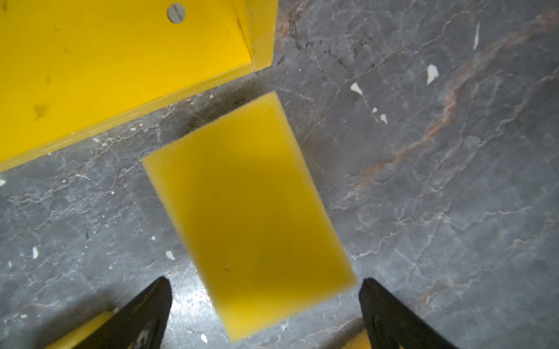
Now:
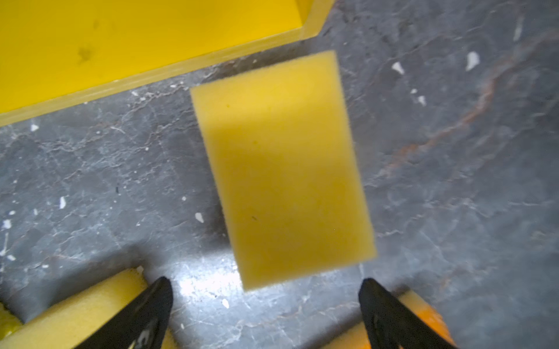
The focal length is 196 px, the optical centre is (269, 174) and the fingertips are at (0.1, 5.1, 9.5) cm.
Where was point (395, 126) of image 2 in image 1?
[359, 147]
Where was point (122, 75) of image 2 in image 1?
[78, 127]
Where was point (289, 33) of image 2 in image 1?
[240, 69]
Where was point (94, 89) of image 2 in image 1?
[53, 143]
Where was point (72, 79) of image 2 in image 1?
[30, 136]
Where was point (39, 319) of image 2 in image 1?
out of view
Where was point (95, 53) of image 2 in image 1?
[49, 109]
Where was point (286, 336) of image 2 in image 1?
out of view
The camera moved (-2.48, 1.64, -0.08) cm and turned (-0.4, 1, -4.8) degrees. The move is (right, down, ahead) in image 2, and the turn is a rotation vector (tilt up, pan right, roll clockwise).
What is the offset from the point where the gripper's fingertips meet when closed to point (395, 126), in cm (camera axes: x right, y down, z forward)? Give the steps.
In image 1: (359, 147)
Lens distortion: small
Corrected for the turn = (359, 147) rotated by (0.4, -1, 4.8) degrees = (357, 153)
Parallax in x = 357 - 395 = -38 px
Pixels from centre = 357 - 269 = 88 px
Depth = (focal length * move right - pixels from centre * move ahead) / parallax = (196 * (-2.48) - 88 * (-0.08)) / (-38) = (-486.08 - (-7.04)) / (-38) = -479.04 / (-38) = 12.6 cm
Right of the camera ~ 8.2 cm
Down from the camera ~ -2.9 cm
From the fingertips = (right, down, depth) - fingertips = (8.2, -2.9, 12.6) - (0.1, 5.1, 9.5) = (8.1, -8.0, 3.1) cm
Is that point where the fingertips would close? no
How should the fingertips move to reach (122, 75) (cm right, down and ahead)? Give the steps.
In image 1: (78, 127)
Lens distortion: small
Corrected for the turn = (78, 127) rotated by (0.4, -1, 4.8) degrees = (76, 108)
Parallax in x = 76 - 122 = -46 px
Pixels from centre = 76 - 269 = -193 px
Depth = (focal length * move right - pixels from centre * move ahead) / parallax = (196 * (-2.48) - (-193) * (-0.08)) / (-46) = (-486.08 - 15.44) / (-46) = -501.52 / (-46) = 10.9 cm
Right of the camera ~ -8.2 cm
Down from the camera ~ -5.2 cm
From the fingertips = (right, down, depth) - fingertips = (-8.2, -5.2, 10.9) - (0.1, 5.1, 9.5) = (-8.3, -10.3, 1.4) cm
Is that point where the fingertips would close? no
